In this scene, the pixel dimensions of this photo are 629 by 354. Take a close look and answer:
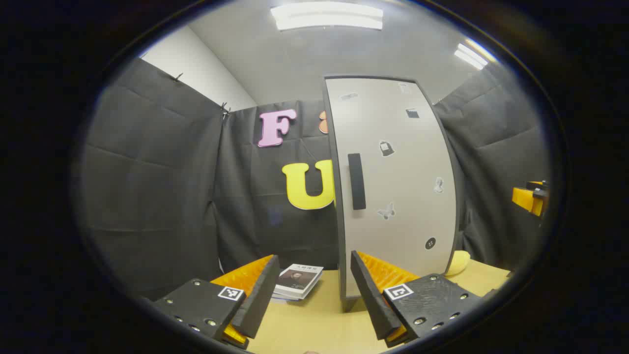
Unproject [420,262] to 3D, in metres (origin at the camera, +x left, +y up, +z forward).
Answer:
(-0.321, -0.284, 0.328)

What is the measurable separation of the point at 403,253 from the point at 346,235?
18.6cm

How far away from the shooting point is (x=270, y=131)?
1125 millimetres

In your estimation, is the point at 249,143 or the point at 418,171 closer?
the point at 418,171

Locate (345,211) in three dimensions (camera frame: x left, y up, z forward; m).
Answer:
(-0.083, -0.094, 0.400)

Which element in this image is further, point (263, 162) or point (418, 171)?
point (263, 162)

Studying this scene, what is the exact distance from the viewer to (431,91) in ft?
3.565

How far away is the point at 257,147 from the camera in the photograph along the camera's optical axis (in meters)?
1.092

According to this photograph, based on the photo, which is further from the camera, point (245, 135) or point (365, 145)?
point (245, 135)

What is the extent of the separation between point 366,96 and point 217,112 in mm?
1233

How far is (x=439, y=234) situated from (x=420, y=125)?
382 millimetres

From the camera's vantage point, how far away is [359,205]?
0.372 m

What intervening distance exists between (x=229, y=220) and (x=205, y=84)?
164.8 cm

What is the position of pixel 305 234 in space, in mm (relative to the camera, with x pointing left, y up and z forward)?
(54, -405, 973)

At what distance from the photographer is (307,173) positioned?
3.430 feet

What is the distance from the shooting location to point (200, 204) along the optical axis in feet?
2.806

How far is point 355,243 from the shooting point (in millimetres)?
383

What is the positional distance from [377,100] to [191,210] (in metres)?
1.181

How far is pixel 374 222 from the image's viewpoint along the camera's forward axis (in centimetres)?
38.1

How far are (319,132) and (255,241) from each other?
1010mm

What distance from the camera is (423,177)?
368mm
